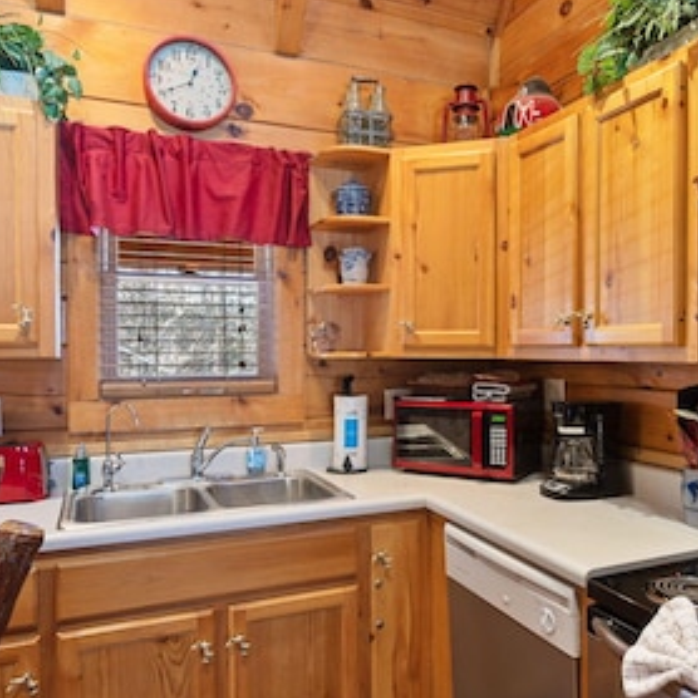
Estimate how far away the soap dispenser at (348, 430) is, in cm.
257.0
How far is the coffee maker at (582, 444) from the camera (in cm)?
215.8
